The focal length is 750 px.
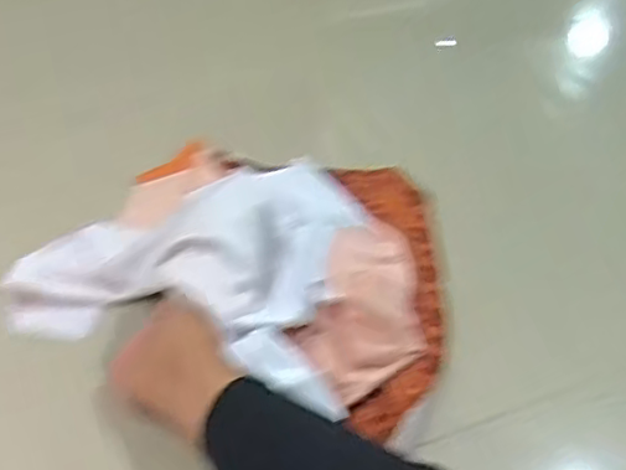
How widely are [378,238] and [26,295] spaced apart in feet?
1.248

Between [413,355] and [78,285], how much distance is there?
34.8cm

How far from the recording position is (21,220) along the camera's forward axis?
140.3 cm

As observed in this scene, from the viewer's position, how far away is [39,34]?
53.56 inches

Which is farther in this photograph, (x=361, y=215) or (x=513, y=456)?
(x=513, y=456)

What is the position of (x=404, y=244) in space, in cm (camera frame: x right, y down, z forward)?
(10.1, 1.1, 84.0)

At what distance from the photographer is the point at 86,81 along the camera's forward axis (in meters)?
1.382

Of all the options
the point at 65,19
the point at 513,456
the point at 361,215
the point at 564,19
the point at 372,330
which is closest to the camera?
the point at 372,330

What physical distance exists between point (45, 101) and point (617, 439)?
1.094 meters

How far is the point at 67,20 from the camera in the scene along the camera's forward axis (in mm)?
1379

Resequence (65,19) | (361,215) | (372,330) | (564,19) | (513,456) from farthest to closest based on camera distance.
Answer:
(564,19) > (65,19) > (513,456) > (361,215) > (372,330)

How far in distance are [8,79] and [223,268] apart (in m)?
0.881

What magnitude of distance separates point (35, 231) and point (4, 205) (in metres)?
0.073

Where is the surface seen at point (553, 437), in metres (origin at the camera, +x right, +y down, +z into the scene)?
(0.300, 0.253, 0.948)

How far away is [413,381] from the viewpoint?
72.9 centimetres

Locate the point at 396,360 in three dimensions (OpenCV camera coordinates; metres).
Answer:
(0.080, 0.120, 0.724)

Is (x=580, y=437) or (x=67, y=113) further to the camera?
(x=67, y=113)

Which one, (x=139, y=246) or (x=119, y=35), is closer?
(x=139, y=246)

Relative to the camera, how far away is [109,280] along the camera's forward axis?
2.531ft

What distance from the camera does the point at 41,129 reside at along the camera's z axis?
138.6 centimetres

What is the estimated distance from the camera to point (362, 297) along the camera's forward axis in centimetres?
76.4

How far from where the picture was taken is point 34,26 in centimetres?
136.8

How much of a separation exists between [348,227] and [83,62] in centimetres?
76.3
